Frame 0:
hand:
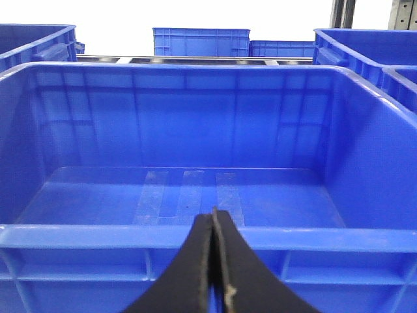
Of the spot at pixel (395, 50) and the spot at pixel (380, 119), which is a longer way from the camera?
the spot at pixel (395, 50)

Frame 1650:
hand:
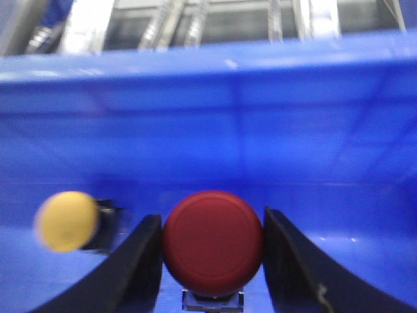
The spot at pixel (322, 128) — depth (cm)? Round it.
approx. 18 cm

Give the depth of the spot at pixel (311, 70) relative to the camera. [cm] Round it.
approx. 13 cm

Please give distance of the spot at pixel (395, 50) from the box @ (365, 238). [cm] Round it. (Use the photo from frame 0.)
approx. 66 cm

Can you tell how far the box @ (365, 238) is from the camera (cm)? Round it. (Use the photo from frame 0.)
approx. 15 cm

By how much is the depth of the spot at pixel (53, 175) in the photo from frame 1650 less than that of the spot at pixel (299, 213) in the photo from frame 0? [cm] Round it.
11 cm

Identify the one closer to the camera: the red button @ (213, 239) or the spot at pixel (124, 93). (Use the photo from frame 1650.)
the red button @ (213, 239)

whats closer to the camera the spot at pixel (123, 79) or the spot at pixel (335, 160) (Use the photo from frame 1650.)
the spot at pixel (123, 79)

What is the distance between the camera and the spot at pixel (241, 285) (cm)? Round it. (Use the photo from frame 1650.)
approx. 10 cm

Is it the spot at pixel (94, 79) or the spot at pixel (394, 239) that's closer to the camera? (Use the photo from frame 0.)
the spot at pixel (394, 239)

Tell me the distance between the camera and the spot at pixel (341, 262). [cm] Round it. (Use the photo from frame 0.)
approx. 16 cm

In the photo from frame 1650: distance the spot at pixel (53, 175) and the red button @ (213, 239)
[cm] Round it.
approx. 22 cm

